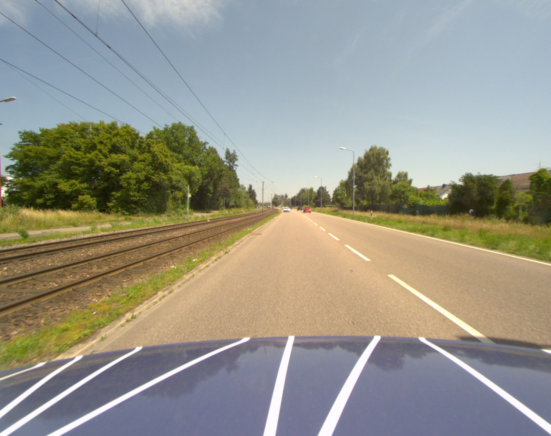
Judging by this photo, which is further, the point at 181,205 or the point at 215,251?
the point at 181,205

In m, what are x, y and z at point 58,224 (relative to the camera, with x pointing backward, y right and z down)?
(-19.14, -15.31, 0.41)

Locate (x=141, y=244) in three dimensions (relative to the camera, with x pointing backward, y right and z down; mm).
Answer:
(-11680, -5833, 1134)

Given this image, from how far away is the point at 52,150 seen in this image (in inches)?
1142

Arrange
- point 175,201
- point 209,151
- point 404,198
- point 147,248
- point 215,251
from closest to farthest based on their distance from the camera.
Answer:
point 215,251, point 147,248, point 175,201, point 404,198, point 209,151

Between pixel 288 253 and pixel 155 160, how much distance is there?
28100 millimetres

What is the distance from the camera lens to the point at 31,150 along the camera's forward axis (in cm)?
2959

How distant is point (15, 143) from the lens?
3163cm

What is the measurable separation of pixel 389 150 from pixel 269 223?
39.4 meters

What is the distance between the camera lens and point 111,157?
2859 cm

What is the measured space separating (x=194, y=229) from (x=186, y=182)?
28106mm

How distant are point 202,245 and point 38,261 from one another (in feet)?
16.4

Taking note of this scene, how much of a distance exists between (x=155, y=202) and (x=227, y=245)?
26.9 meters

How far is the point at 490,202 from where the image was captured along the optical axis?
2157 centimetres

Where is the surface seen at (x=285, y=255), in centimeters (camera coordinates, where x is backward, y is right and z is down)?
(-889, 38, 130)

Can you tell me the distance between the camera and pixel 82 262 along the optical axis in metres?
7.96

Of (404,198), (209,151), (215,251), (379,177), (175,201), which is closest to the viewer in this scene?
(215,251)

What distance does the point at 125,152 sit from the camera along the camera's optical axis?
30.3 metres

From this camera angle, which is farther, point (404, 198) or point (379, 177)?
point (379, 177)

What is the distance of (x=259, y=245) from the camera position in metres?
11.4

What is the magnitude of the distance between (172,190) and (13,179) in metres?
17.2

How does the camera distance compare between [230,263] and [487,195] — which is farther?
[487,195]

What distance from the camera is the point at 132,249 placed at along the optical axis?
1018cm
